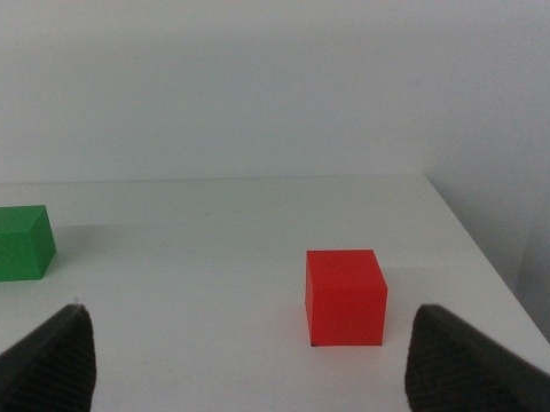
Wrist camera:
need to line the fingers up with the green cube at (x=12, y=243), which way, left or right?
left
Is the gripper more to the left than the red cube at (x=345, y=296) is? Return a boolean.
true
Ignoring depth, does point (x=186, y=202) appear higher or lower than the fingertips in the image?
higher
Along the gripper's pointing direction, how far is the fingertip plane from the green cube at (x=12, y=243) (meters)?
0.309 m
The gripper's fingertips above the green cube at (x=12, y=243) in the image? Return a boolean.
false
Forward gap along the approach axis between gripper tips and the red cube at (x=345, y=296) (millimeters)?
207 mm
